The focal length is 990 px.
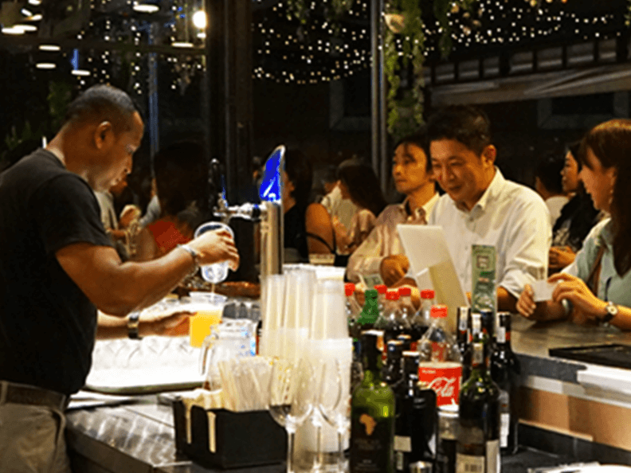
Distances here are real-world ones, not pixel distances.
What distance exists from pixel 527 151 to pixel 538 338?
27.6 ft

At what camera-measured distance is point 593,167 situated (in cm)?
323

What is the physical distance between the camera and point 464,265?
388cm

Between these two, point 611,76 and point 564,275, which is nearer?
point 564,275

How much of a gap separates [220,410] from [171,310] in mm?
995

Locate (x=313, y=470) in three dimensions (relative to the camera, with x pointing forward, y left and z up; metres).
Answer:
(2.05, 0.00, -0.48)

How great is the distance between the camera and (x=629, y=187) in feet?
10.4

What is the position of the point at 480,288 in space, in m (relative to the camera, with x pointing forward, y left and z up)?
(2.33, -0.39, -0.12)

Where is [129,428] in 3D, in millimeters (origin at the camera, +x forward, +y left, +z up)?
(2566, 484, -500)

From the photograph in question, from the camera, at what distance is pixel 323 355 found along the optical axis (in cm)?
194

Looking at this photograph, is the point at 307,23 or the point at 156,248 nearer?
the point at 156,248

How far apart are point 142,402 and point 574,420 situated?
129cm

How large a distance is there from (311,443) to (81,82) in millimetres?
4113

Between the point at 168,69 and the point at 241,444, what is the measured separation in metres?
3.98

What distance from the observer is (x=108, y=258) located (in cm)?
258

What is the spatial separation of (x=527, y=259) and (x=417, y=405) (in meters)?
1.85

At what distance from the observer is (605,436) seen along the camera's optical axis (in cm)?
218

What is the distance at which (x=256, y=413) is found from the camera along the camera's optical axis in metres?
2.15

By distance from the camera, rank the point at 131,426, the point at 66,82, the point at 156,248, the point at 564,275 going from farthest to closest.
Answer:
the point at 66,82
the point at 156,248
the point at 564,275
the point at 131,426

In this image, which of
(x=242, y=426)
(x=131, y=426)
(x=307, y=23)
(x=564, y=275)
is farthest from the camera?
(x=307, y=23)

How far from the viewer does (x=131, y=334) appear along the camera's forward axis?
3.08m

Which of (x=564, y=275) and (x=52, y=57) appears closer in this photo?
(x=564, y=275)

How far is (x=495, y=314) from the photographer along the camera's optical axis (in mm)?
2273
